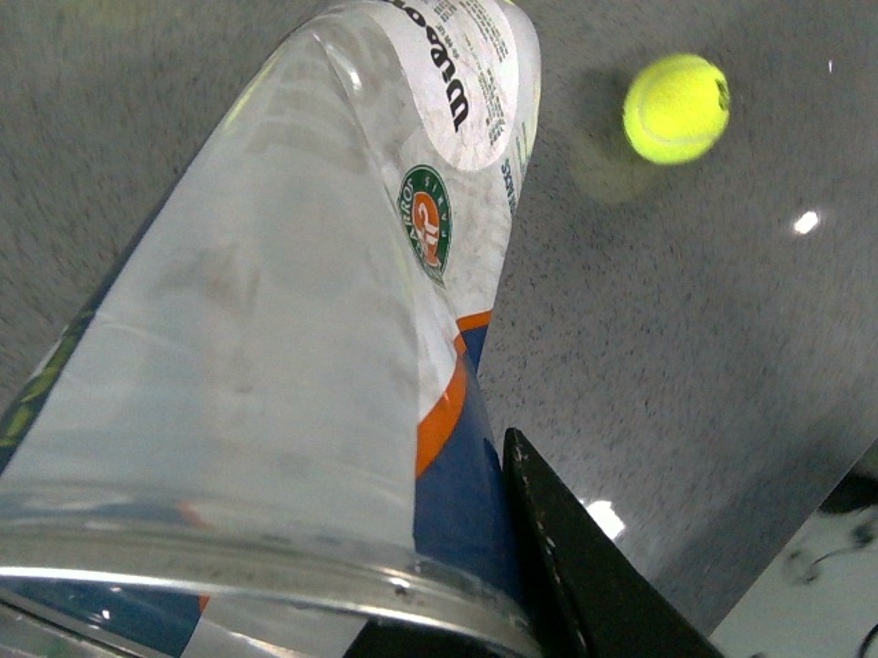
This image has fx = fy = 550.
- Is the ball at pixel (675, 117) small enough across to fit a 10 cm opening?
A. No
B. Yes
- B.
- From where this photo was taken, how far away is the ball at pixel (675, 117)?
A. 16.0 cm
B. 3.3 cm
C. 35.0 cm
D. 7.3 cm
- C.
